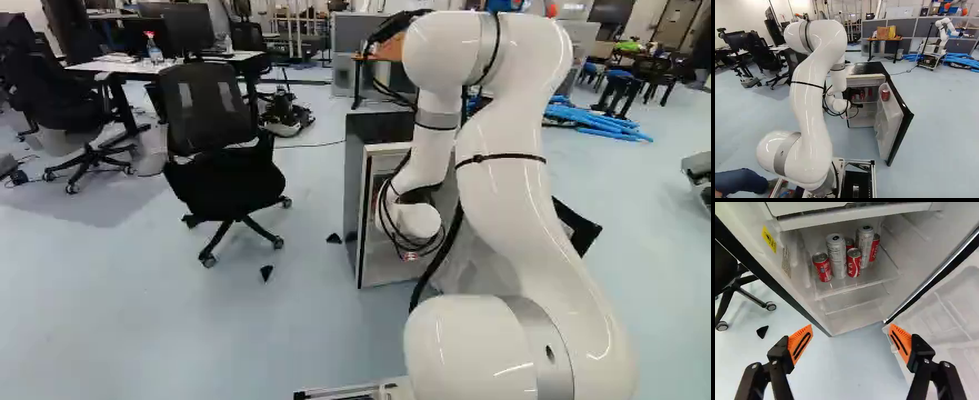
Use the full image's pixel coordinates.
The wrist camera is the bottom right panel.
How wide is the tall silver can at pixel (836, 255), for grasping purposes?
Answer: roughly 5.8 centimetres
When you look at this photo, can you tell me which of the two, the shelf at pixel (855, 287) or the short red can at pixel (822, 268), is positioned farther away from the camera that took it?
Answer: the shelf
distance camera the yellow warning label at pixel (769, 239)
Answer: roughly 15.1 centimetres
